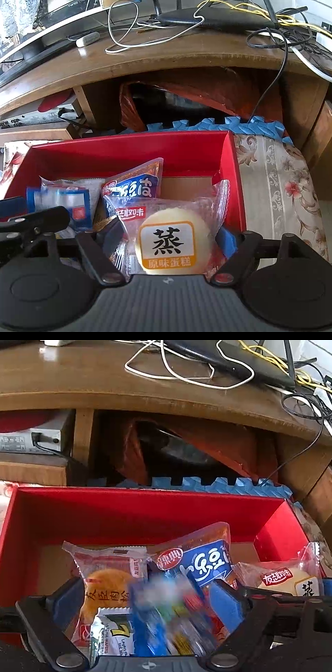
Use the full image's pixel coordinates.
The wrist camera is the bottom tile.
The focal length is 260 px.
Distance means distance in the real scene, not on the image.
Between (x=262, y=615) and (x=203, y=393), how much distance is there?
259 millimetres

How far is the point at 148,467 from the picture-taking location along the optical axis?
0.374 m

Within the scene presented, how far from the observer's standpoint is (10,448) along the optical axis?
0.885 feet

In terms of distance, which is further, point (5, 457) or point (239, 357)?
point (239, 357)

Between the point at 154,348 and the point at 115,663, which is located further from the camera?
the point at 154,348

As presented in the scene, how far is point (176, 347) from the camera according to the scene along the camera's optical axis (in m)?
0.373

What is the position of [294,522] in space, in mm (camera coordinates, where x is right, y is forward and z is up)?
(139, 261, -16)

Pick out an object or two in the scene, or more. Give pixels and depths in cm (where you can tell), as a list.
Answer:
- orange-biscuit pack (107, 588): 18.0 cm
- blurred blue packet (160, 620)

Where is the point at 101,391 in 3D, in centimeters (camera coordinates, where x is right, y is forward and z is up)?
(-5.9, 22.7, 10.9)

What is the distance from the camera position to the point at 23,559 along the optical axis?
0.196 meters

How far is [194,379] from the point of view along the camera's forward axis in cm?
30.7

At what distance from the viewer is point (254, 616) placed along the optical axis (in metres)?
0.078

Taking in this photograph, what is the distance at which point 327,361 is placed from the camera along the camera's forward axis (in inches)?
20.74

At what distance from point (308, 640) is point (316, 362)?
72.5cm

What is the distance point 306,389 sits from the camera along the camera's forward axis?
407 millimetres

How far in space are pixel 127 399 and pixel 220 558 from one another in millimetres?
171

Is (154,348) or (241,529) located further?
(154,348)

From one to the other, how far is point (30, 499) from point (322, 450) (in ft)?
1.554
